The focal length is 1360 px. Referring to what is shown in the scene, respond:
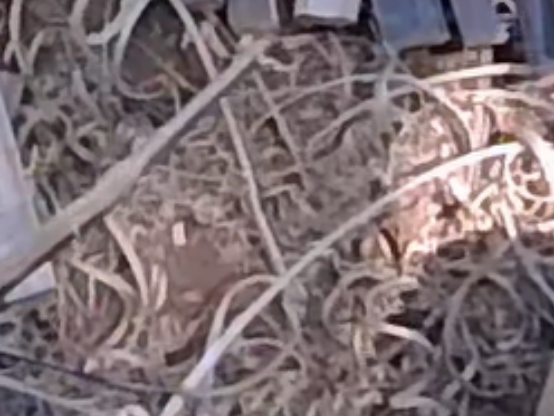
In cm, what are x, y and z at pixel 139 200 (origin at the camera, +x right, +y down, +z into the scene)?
(-8.4, -0.5, 83.6)

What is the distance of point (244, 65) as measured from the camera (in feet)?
2.65

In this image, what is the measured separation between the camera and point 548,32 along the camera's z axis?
0.81 meters

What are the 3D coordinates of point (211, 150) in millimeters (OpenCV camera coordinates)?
(-41, -35, 837)

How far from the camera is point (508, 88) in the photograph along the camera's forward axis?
837mm

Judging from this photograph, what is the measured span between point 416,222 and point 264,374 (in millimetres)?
133

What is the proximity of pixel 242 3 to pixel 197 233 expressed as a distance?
0.476 feet

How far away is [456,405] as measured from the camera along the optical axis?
2.592 feet

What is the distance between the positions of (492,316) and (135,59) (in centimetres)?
27.0

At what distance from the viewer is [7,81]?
854 millimetres

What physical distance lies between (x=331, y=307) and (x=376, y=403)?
0.233ft

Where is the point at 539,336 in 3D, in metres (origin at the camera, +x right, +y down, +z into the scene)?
(0.154, 0.075, 0.797)

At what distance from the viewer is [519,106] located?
846mm

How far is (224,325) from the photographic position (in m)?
0.79

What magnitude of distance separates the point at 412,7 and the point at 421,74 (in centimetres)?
5.1

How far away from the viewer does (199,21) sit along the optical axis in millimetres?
841

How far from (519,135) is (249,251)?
0.18 metres

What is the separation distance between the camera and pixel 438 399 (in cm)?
78.7
